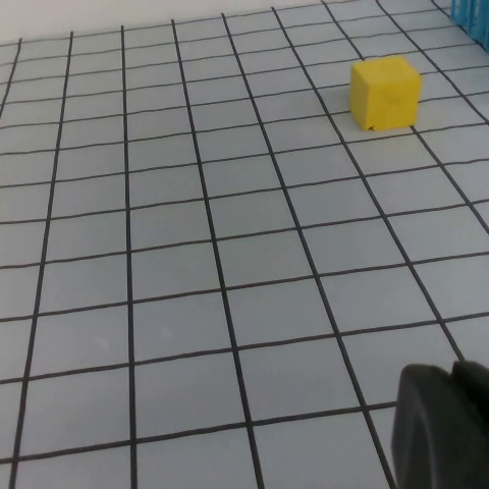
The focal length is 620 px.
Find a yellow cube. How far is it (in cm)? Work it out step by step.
Pixel: (385, 92)
Edge pixels: (385, 57), (385, 129)
Span in the image = 129 - 57 = 72 px
True span ≈ 5.1 cm
Distance = focal length · true span / span in the image = 620 · 5.1 / 72 = 43.9 cm
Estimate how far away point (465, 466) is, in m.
0.079
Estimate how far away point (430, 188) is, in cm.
39.2
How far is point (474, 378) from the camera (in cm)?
10.5
